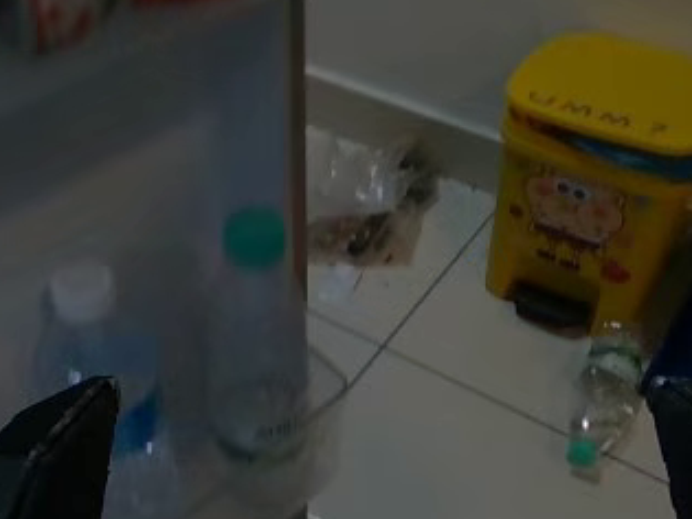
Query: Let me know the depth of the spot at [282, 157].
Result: Around 45.9 cm.
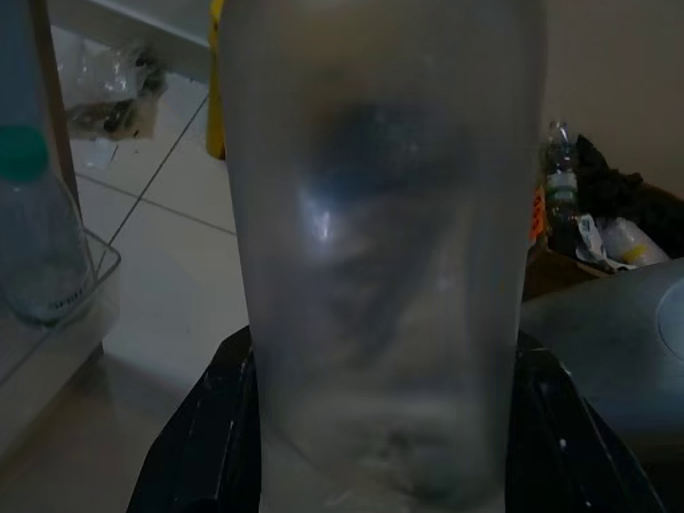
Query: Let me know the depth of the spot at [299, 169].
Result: Around 7.0 cm.
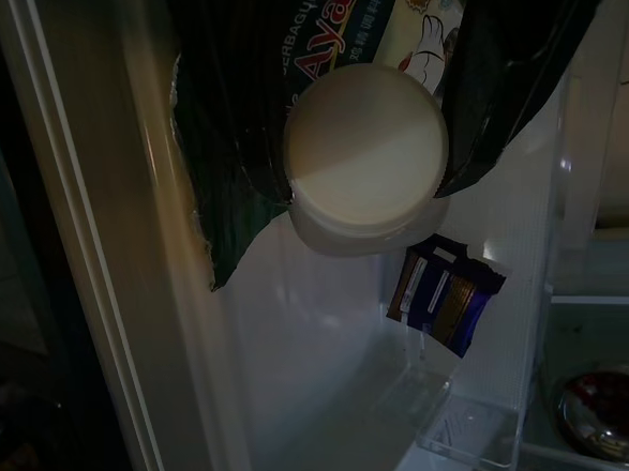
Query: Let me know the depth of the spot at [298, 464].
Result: Around 26.7 cm.
